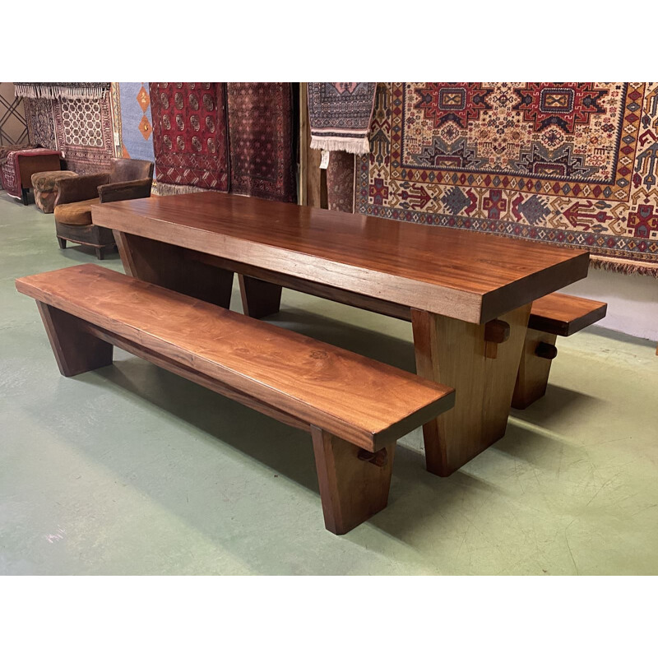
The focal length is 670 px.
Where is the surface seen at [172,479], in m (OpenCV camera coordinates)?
(-0.52, 0.50, 2.21)

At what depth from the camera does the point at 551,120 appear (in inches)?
138

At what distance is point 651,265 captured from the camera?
332cm

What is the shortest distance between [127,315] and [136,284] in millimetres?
444

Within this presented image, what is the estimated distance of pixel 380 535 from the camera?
1.95 metres

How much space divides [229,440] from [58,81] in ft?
20.1

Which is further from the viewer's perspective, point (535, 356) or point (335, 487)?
point (535, 356)

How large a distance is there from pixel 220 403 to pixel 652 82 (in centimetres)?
247

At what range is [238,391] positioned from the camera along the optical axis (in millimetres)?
2193

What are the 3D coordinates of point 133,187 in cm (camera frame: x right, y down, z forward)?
(-136, -99, 464)

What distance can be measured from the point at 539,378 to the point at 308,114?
279 centimetres

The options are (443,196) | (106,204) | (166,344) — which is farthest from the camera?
(443,196)

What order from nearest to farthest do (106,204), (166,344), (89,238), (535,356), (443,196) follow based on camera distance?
(166,344)
(535,356)
(106,204)
(443,196)
(89,238)

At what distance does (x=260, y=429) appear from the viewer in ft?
8.37

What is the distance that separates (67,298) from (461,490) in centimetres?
172

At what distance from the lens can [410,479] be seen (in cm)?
225

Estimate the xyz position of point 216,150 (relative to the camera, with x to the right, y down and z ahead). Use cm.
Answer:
(-93, -148, 553)

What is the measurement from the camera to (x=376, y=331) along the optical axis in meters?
3.61

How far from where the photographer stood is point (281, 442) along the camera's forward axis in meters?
2.47

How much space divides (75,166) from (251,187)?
3.42m

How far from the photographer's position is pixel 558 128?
137 inches

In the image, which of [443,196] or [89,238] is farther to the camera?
[89,238]

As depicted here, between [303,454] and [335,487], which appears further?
[303,454]
